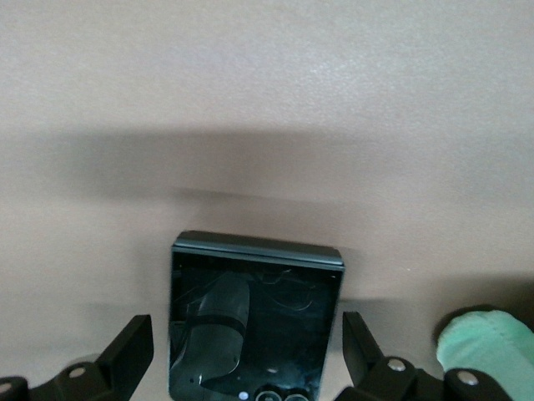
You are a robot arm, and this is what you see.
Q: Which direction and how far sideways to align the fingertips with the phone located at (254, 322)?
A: 0.5 cm right.
